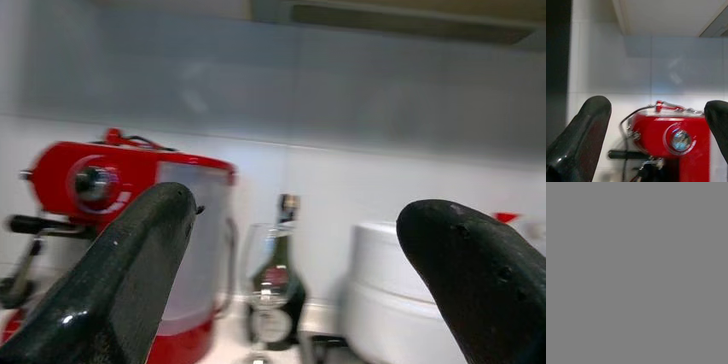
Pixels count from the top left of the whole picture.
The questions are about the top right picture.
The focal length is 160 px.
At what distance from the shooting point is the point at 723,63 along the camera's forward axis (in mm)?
592

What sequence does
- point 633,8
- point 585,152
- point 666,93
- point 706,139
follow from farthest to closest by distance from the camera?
point 666,93
point 633,8
point 706,139
point 585,152

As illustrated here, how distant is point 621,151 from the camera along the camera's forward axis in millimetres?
455

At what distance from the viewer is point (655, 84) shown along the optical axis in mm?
592

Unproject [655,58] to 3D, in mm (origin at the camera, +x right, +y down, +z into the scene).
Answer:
(73, -127, 595)

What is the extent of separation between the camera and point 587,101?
89mm

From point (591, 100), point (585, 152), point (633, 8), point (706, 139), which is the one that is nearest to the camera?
point (585, 152)

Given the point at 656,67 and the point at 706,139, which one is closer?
the point at 706,139

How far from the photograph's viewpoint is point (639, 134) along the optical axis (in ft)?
1.217

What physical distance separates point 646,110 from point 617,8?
30.1 cm

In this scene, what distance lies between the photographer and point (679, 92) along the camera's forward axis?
0.588 meters

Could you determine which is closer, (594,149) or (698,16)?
(594,149)

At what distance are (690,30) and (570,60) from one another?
1.506 feet

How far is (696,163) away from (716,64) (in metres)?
0.399

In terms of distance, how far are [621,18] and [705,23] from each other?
0.268m

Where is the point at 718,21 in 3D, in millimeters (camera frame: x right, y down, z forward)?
(257, -219, 468)

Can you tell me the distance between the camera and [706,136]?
361 millimetres

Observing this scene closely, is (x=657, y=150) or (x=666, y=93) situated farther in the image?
(x=666, y=93)

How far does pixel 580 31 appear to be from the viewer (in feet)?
1.977

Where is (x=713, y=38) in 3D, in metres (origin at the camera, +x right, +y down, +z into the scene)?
(0.300, -0.206, 0.591)

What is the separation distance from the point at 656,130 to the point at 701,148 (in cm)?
12.0

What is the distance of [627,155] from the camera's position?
445 millimetres

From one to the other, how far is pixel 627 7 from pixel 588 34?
9.59 inches
